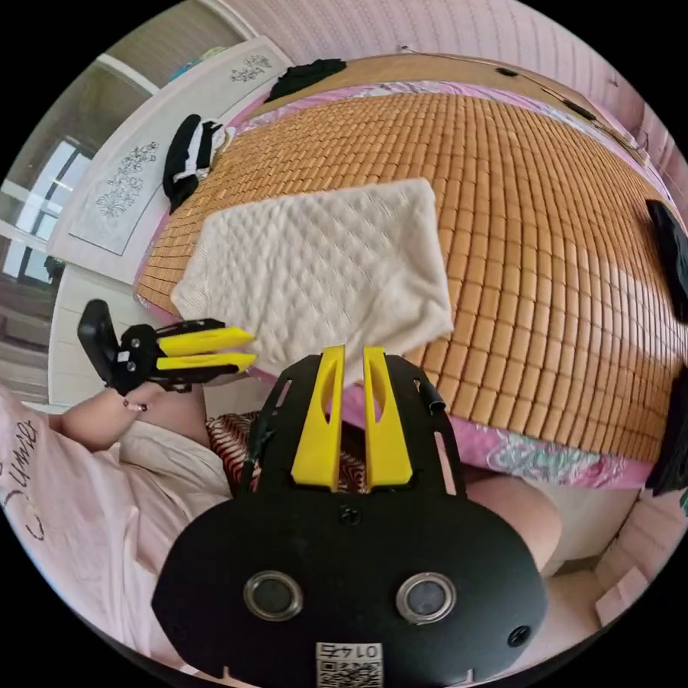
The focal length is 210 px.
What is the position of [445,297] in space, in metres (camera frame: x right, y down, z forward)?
(0.120, -0.056, 0.236)

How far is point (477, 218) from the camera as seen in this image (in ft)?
0.86

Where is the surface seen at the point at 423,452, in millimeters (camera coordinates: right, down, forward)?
(26, 36, 63)

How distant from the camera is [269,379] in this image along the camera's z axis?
1.163ft

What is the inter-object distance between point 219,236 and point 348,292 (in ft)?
1.12

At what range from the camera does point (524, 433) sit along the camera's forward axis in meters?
0.20

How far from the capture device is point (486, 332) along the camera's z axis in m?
0.24

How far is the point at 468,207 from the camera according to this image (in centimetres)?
27.1

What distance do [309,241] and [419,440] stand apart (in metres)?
0.34

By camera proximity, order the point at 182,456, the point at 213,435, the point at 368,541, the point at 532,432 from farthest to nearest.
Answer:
the point at 213,435 > the point at 182,456 > the point at 532,432 > the point at 368,541

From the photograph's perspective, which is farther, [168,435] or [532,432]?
[168,435]

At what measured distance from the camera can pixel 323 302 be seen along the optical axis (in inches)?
12.38

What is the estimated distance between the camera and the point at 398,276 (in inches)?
10.37

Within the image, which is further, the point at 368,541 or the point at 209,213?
the point at 209,213

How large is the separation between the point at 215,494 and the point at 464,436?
1.345 feet

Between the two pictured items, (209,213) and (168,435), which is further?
(209,213)

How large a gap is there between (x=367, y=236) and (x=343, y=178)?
0.21 metres

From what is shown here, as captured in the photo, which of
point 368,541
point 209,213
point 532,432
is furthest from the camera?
point 209,213

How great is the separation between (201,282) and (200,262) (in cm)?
4.9

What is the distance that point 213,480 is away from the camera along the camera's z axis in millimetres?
303

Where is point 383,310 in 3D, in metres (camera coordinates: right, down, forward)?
(0.052, -0.044, 0.280)

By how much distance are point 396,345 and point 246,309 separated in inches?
10.70

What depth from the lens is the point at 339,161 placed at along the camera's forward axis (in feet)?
1.25
